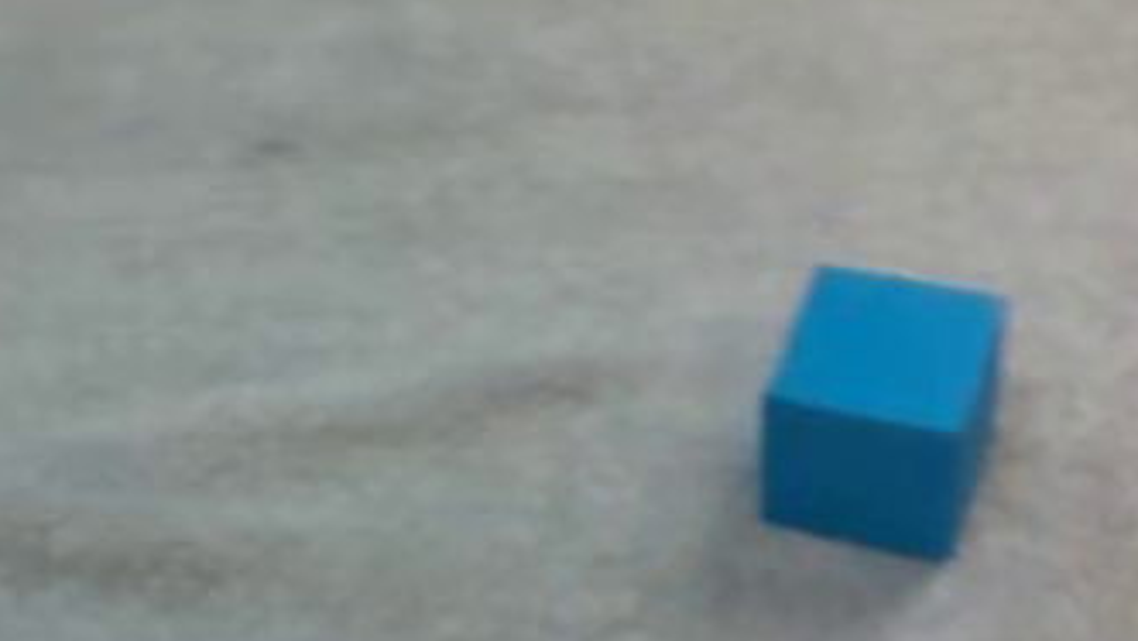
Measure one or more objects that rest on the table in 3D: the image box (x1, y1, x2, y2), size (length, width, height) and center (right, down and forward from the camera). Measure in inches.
blue cube: [761, 267, 1008, 559]; [1.6, 1.6, 1.6]; [2.5, 0.9, 17.4] in

